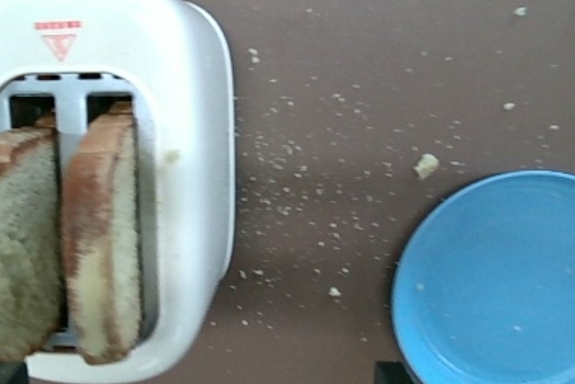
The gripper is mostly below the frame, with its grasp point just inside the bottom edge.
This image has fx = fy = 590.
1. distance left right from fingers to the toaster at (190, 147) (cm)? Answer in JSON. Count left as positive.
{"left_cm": 1.5}
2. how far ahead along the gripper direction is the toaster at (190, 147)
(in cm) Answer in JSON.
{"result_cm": 14.2}
